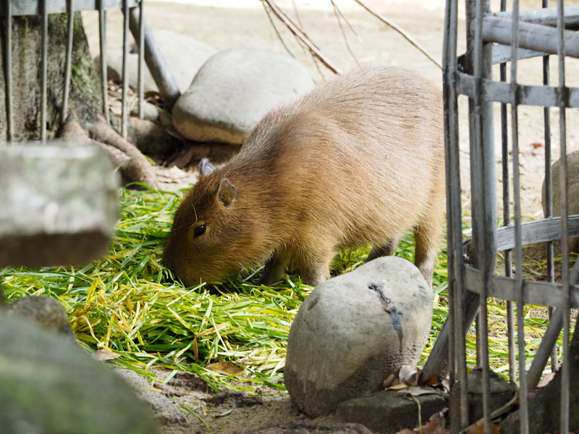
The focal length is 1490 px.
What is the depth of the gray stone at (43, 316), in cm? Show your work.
Endpoints: (4, 307), (74, 337)
True size ≈ 18.7 cm
Size in the image = √((74 − 4)² + (337 − 307)²) = 76 px
Depth = focal length × true size / size in the image = 1490 × 18.7 / 76 = 366.6 cm
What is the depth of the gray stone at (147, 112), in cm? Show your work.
Endpoints: (131, 108), (159, 116)
True size ≈ 27.4 cm
Size in the image = √((159 − 131)² + (116 − 108)²) = 29 px
Depth = focal length × true size / size in the image = 1490 × 27.4 / 29 = 1407.8 cm
